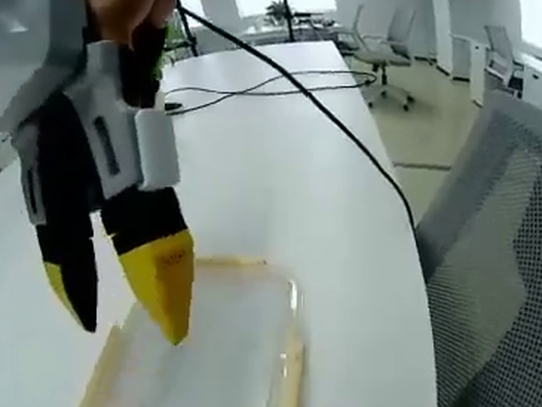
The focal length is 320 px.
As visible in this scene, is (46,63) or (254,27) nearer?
(46,63)

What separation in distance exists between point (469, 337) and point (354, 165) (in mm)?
275

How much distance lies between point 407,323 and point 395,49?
319.3cm

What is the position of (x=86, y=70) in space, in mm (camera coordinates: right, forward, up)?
(-68, 100, 56)

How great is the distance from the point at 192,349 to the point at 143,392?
0.05 m

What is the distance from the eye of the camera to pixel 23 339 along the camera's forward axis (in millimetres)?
241

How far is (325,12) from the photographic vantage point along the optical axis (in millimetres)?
4236

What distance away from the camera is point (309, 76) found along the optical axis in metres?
0.87

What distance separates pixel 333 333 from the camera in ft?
0.75

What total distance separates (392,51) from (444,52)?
2.04 m

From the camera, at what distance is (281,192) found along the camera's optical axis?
0.39 metres

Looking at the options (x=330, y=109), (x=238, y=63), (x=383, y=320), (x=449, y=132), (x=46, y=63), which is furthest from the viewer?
(x=449, y=132)

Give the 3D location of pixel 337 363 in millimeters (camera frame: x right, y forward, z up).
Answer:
(52, 206, -114)

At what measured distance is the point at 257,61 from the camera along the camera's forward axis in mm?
1201

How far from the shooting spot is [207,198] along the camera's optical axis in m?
0.40

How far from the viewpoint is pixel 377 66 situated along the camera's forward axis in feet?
9.82

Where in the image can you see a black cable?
(322, 107)

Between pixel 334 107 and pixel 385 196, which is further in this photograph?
pixel 334 107
